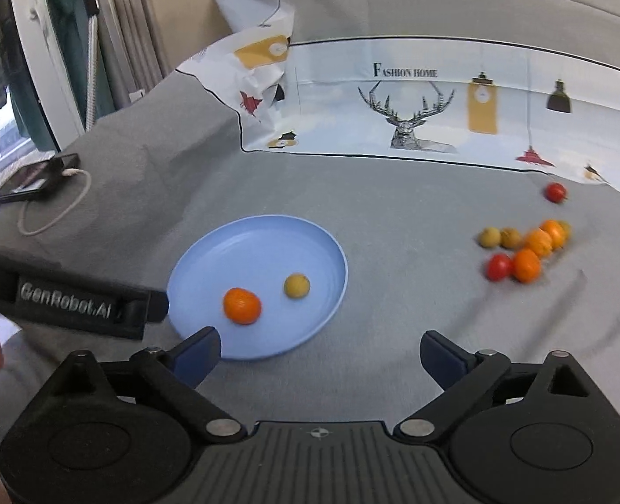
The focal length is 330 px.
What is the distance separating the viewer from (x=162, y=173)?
0.413m

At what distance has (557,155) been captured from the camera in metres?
0.476

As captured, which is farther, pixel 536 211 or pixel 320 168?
pixel 320 168

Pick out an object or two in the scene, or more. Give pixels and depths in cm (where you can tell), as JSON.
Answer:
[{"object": "small yellow-green fruit", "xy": [296, 285], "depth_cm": 32.9}, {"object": "lone red fruit", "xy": [556, 192], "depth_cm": 38.7}, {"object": "orange fruit", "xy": [242, 305], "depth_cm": 30.5}, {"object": "phone", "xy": [38, 175]}, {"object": "printed white cloth", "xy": [412, 100], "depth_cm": 57.9}, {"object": "blue plate", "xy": [253, 241], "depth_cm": 40.1}]

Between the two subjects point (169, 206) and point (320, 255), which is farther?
point (169, 206)

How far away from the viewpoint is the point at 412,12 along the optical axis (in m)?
0.481

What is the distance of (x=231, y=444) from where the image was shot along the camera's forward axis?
0.171ft

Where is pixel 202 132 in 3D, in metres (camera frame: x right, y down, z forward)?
(-0.169, -0.185, 0.470)

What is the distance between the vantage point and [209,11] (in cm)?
74.4

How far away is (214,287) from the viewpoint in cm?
35.9

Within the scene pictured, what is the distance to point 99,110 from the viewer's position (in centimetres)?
71.0

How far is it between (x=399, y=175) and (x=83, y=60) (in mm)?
900

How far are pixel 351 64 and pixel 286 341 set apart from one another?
0.548 meters

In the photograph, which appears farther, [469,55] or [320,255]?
[469,55]

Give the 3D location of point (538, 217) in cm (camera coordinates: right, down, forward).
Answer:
(32.0, -5.0, 38.0)

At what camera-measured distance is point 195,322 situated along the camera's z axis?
325mm

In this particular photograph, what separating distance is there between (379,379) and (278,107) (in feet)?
1.968

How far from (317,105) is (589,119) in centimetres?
57.8
